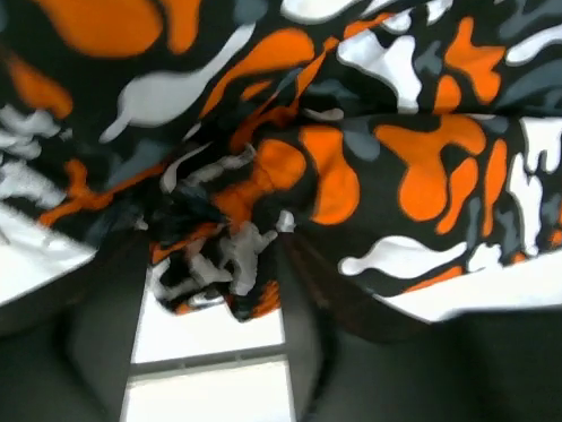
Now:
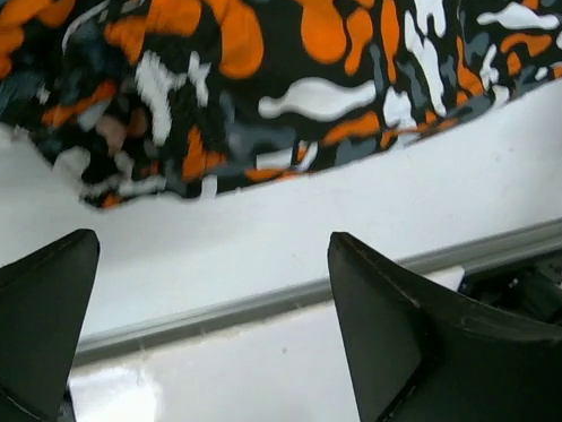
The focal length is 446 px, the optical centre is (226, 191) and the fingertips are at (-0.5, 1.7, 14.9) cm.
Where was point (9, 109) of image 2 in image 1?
[108, 238]
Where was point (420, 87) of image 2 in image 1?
[514, 232]
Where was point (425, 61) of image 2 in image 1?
[527, 201]
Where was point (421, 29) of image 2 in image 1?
[529, 167]
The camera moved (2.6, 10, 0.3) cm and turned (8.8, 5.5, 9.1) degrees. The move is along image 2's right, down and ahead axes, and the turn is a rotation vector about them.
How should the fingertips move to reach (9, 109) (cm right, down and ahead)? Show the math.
In image 1: (108, 238)
Lens distortion: small
Without the rotation = (108, 238) rotated by (-8.8, -5.5, -9.1) degrees = (72, 334)
Shift in y = 334 - 109 = 225 px
Pixels from centre = 334 - 191 = 143 px
Depth = (focal length × move down - pixels from centre × move ahead) / shift = (446 × 10 - 143 × 0.3) / 225 = (4460 - 42.9) / 225 = 4417.1 / 225 = 19.6 cm
Right of the camera = (x - centre x) × depth / focal length = (9 - 226) × 19.6 / 446 = -9.5 cm
Down from the camera = (y - centre y) × depth / focal length = (109 - 191) × 19.6 / 446 = -3.6 cm
From the fingertips = (right, down, depth) - fingertips = (-9.5, -3.6, 19.6) - (-0.5, 1.7, 14.9) = (-9.0, -5.3, 4.7) cm
Between the fingers? no
